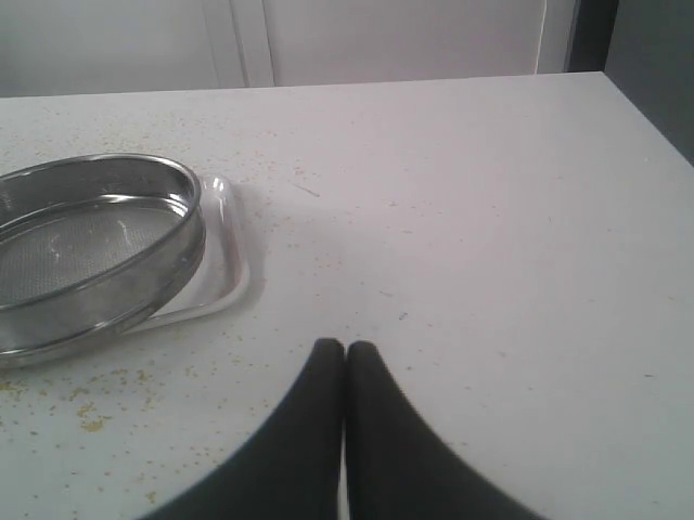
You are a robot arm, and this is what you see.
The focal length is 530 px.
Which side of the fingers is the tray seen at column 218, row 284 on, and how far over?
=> Left: 89 millimeters
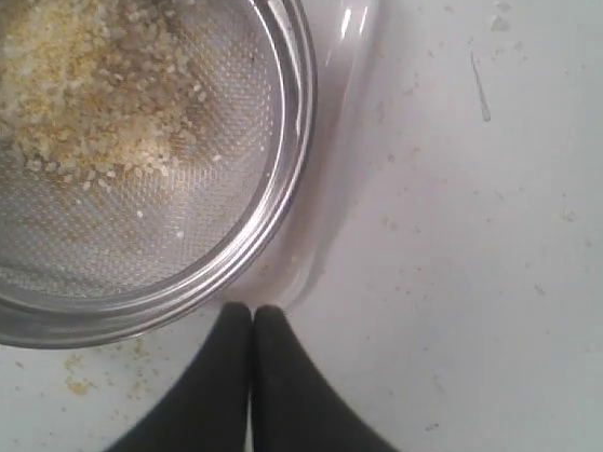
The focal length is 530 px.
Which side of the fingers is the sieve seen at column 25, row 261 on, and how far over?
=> Left: 110 millimeters
